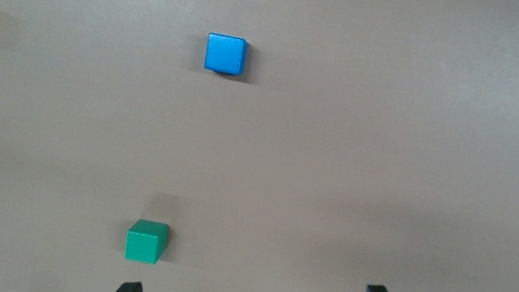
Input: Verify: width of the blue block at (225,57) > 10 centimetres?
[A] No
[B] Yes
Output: [A]
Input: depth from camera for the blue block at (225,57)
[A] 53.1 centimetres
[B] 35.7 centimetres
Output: [A]
